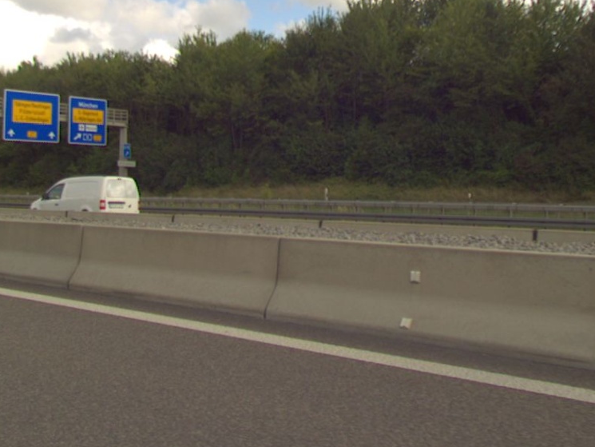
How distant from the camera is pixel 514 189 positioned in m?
51.0

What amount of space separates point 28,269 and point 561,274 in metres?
7.66

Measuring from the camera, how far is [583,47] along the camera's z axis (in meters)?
48.9

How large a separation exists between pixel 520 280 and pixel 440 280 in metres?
0.77

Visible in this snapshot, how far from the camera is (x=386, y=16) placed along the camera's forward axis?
206ft

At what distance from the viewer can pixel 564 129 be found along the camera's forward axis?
51085 millimetres

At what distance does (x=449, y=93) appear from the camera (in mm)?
53958

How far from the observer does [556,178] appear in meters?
49.2

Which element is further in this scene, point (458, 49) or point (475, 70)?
point (458, 49)

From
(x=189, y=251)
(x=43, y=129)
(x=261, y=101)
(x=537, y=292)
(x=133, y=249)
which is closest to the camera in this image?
(x=537, y=292)

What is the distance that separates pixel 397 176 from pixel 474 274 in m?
50.8

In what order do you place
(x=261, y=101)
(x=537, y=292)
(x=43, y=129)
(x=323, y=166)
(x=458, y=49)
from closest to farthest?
(x=537, y=292) < (x=458, y=49) < (x=323, y=166) < (x=43, y=129) < (x=261, y=101)

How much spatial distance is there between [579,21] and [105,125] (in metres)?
41.4

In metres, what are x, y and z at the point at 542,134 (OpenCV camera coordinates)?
(16.09, -5.66, 52.16)

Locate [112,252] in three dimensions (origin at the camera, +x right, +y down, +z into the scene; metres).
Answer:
(-2.37, 0.35, 10.21)

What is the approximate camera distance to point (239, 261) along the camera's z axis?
8.75 meters

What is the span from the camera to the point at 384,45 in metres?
60.1

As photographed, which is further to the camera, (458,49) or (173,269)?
(458,49)

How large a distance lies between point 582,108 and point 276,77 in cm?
2690

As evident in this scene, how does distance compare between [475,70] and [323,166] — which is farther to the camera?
[323,166]

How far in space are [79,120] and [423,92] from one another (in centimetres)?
3070

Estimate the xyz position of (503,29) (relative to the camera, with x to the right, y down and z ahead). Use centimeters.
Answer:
(1448, -1325, 5531)

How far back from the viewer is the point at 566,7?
181 feet
